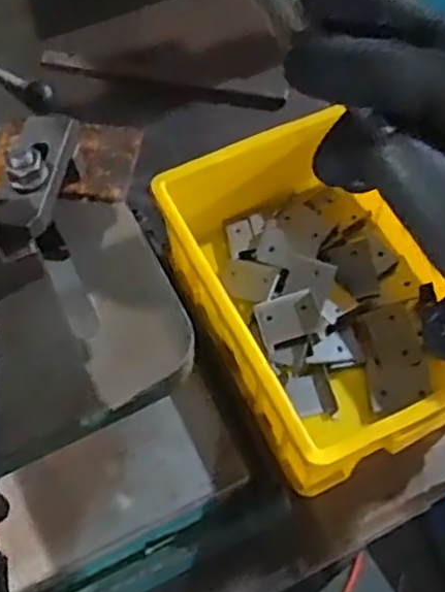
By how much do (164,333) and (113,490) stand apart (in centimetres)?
22.3

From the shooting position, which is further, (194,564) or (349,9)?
(194,564)

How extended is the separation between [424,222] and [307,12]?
83 millimetres

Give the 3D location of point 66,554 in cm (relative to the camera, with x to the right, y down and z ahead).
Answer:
(-12.7, 21.0, 59.9)

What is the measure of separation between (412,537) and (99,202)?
106.5 cm

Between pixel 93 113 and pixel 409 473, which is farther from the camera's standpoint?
pixel 93 113

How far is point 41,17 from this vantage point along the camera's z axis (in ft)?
4.23

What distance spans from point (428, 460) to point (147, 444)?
0.27 meters

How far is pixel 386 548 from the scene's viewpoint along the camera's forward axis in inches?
52.60

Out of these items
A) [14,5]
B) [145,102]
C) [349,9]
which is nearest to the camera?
[349,9]

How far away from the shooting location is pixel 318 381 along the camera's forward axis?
727 millimetres

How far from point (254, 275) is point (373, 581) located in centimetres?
79.4

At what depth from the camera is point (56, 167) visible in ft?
1.53

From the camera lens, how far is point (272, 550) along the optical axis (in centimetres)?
64.8

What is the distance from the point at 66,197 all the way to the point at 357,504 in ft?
1.32

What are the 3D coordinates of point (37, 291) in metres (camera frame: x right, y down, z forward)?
(-0.125, -0.004, 0.478)

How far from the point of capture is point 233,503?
0.65 m

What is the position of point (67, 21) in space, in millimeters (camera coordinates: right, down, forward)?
(-300, -532, 1313)

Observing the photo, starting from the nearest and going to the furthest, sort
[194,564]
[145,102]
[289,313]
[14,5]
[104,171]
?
[104,171] < [194,564] < [289,313] < [145,102] < [14,5]

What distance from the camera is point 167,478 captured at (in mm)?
629

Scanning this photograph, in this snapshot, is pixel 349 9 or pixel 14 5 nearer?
pixel 349 9

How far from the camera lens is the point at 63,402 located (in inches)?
16.87

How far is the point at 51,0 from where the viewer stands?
50.28 inches
